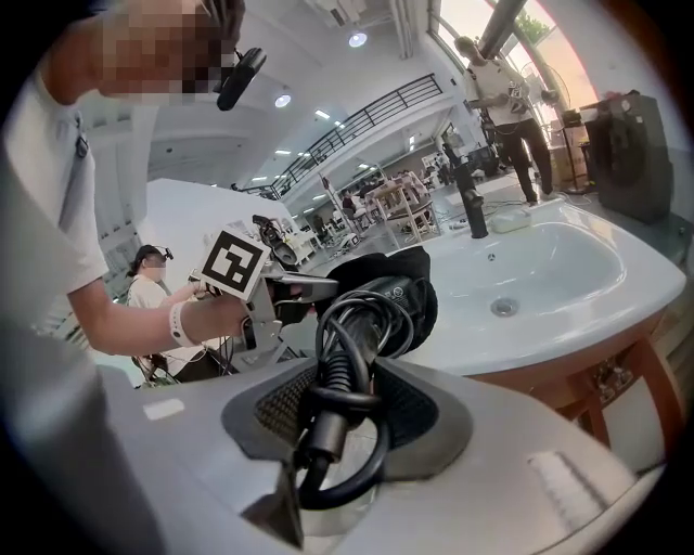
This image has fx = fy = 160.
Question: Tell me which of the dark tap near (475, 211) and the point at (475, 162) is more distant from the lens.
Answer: the point at (475, 162)

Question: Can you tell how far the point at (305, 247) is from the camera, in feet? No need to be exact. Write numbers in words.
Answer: sixteen feet

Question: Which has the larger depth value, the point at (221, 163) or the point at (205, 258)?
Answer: the point at (221, 163)

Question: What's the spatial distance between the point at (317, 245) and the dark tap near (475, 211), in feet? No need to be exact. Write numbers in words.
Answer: eighteen feet

